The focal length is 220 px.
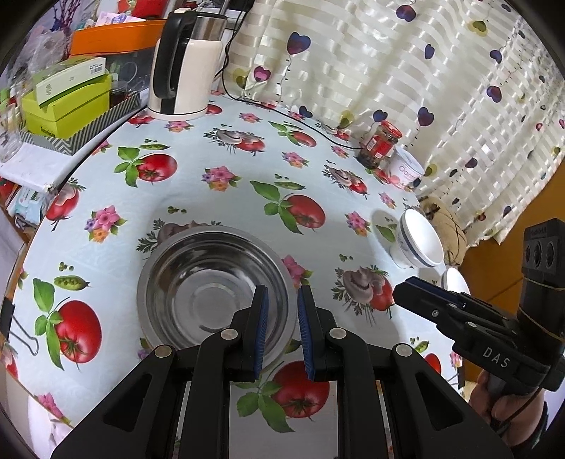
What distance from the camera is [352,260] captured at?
31.8 centimetres

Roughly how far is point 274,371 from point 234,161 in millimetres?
317

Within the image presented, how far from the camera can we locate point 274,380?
0.19m

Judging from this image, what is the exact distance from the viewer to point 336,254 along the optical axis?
31.3cm

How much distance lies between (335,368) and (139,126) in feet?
1.55

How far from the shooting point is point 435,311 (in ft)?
0.38

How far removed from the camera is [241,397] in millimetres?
166

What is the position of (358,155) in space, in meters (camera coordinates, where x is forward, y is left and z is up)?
(0.548, -0.215, 0.226)

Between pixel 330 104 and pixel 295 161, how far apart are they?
0.28 metres

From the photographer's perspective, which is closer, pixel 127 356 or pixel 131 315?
pixel 127 356

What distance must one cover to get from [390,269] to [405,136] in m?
0.51

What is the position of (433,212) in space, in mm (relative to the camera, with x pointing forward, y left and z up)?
(667, -569, 92)

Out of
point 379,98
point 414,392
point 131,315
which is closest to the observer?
point 414,392

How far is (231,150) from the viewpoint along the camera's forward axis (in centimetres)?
36.2

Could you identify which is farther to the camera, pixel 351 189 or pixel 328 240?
pixel 351 189

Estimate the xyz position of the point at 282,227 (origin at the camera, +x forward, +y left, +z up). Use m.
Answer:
(0.303, -0.002, 0.013)

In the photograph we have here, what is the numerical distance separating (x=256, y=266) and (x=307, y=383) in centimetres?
14.0

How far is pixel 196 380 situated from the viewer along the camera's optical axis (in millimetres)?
54

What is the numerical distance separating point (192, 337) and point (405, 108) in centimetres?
73.5

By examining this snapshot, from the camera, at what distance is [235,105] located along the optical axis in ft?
1.61

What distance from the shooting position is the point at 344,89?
490 millimetres

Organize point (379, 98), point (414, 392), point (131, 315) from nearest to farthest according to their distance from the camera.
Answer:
point (414, 392)
point (131, 315)
point (379, 98)

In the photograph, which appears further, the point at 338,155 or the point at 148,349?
the point at 338,155
